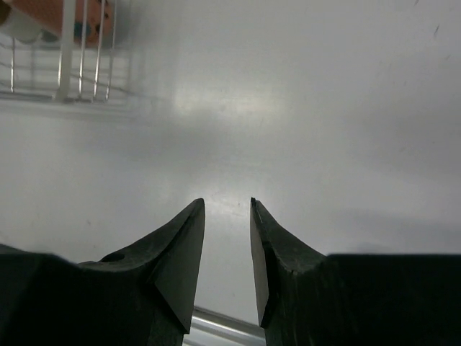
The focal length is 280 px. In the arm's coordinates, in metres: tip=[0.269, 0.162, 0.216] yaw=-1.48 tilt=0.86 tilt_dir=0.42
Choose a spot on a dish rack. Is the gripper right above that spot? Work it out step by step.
Dish rack: pixel (61, 71)
Where the gripper would land: (292, 175)
Error right in the image ≈ -0.231 m
Error up in the image ≈ 0.114 m
Image right, in the arm's axes = (cos(yaw), sin(yaw)) = (cos(-1.48), sin(-1.48)) = (0.091, -0.996)
Image up, in the arm's axes = (-sin(yaw), cos(yaw)) = (0.996, 0.091)
Move = error right × image right + error up × image up = -0.231 × (0.091, -0.996) + 0.114 × (0.996, 0.091) = (0.093, 0.240) m
Target = tip + move = (0.269, 0.162) + (0.093, 0.240) = (0.362, 0.402) m
Length of the move = √(0.093² + 0.240²) = 0.257 m
Lined up (within 0.02 m)? 0.257 ≥ 0.02, so no
